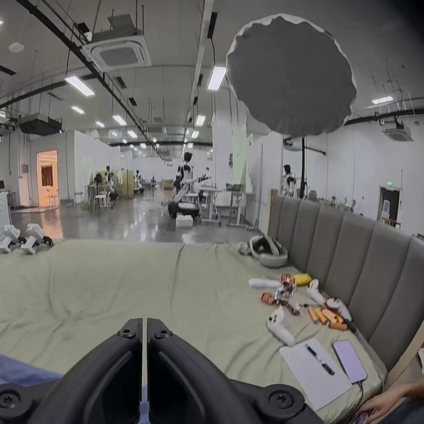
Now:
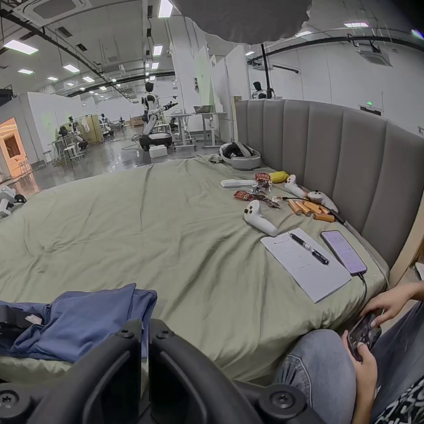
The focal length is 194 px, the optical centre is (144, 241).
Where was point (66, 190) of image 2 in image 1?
[96, 249]
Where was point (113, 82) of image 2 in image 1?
[154, 142]
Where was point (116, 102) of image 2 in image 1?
[152, 161]
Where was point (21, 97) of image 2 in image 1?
[68, 134]
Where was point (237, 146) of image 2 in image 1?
[267, 241]
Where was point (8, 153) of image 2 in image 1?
[42, 181]
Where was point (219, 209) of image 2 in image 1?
[245, 312]
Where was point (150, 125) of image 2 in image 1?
[181, 194]
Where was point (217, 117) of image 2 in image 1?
[246, 197]
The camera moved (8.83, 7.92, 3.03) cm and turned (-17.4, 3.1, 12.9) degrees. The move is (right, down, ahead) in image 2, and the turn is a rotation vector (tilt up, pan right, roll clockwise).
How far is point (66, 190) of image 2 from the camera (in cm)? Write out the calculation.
Match in image 1: (96, 249)
Lens distortion: too large to triangulate
Depth by eye ≈ 107.3 cm
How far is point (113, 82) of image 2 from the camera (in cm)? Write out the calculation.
Match in image 1: (154, 142)
Lens distortion: too large to triangulate
Depth by eye ≈ 551.1 cm
